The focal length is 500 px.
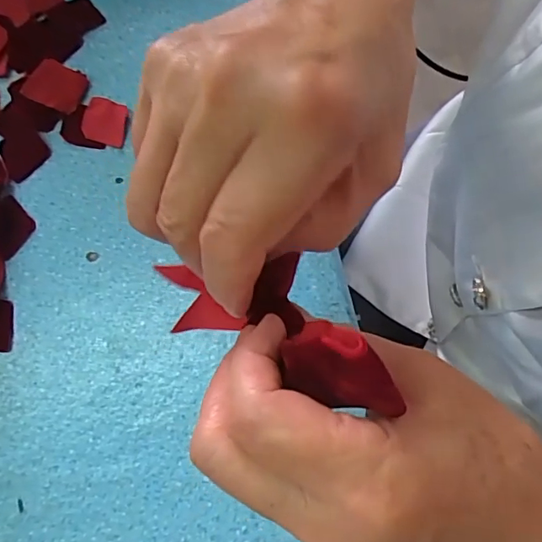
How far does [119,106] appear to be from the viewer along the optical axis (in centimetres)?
38.3

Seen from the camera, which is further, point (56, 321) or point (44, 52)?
point (44, 52)

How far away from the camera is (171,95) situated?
0.501 feet

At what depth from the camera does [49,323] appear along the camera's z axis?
34.8 cm

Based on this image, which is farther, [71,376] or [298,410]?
[71,376]

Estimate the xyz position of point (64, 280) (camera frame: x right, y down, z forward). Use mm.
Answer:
(-146, 7, 355)

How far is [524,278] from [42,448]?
0.999 feet

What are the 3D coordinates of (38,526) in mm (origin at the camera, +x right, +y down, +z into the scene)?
(-146, 161, 317)

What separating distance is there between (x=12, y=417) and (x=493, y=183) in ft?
1.06

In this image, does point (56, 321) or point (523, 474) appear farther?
point (56, 321)

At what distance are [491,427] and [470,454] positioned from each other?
0.060 ft

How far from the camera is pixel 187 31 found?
16.6 centimetres

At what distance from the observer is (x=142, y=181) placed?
0.17 meters

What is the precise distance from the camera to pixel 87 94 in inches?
15.27

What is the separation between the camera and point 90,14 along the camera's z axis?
40.5 cm

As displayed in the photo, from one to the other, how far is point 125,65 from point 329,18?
0.28 meters

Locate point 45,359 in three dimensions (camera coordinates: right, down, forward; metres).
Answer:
(-0.152, 0.060, 0.341)

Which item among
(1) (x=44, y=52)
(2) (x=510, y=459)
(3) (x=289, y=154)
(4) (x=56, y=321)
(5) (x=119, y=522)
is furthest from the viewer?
(1) (x=44, y=52)

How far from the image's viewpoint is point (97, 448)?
12.87 inches

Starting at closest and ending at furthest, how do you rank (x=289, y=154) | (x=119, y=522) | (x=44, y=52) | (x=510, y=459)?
(x=289, y=154) → (x=510, y=459) → (x=119, y=522) → (x=44, y=52)

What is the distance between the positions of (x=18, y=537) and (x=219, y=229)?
0.28 meters

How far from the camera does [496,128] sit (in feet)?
0.74

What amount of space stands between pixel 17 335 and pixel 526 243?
0.32 metres
